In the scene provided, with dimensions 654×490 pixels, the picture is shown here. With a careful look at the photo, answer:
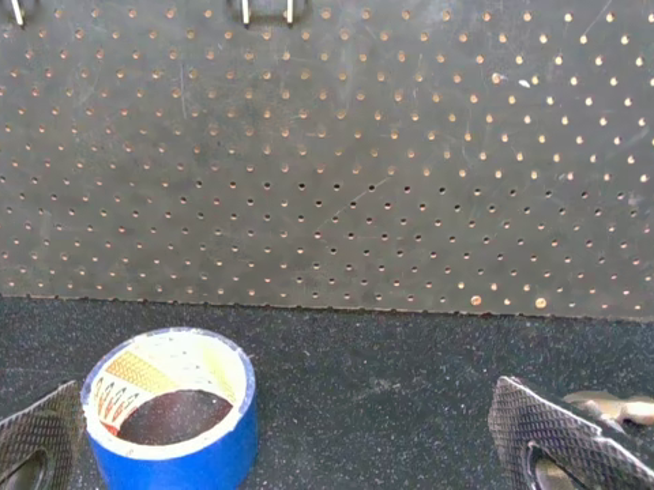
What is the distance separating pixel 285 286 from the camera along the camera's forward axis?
1.194 ft

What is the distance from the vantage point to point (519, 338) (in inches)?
13.97

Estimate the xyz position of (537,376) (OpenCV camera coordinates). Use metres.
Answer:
(0.145, 0.091, 0.320)

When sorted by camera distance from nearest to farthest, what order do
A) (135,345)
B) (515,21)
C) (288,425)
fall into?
(135,345)
(288,425)
(515,21)

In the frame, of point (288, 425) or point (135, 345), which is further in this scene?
point (288, 425)

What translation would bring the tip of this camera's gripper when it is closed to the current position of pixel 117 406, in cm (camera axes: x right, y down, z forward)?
(-10.8, 5.9, 13.9)

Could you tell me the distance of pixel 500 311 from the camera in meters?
0.376

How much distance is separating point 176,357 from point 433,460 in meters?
0.161

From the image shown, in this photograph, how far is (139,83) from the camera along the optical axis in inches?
11.94

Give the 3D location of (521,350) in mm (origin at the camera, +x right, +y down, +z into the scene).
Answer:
(143, 78, 343)

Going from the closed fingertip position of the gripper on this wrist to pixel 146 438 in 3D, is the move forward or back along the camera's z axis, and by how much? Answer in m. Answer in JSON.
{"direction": "forward", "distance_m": 0.149}

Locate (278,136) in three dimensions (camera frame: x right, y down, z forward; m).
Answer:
(-0.035, -0.077, 0.318)

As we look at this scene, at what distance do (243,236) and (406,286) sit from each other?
0.449ft

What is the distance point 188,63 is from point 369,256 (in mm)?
194

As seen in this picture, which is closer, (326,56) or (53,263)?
(326,56)

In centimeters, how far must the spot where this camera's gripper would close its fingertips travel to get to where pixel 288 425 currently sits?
18.8

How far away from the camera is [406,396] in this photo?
29.5 centimetres

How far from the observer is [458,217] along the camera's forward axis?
34.4 cm

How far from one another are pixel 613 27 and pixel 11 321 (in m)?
0.475

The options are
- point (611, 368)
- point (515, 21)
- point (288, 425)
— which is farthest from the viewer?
point (611, 368)

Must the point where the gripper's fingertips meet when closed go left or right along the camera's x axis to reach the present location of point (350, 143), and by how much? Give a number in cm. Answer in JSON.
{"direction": "right", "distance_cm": 2.5}

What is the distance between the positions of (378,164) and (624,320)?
244mm

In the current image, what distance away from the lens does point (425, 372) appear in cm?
31.6

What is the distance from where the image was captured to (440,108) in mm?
313

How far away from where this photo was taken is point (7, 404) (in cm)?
26.5

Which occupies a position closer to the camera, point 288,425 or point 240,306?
point 288,425

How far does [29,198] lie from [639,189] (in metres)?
0.459
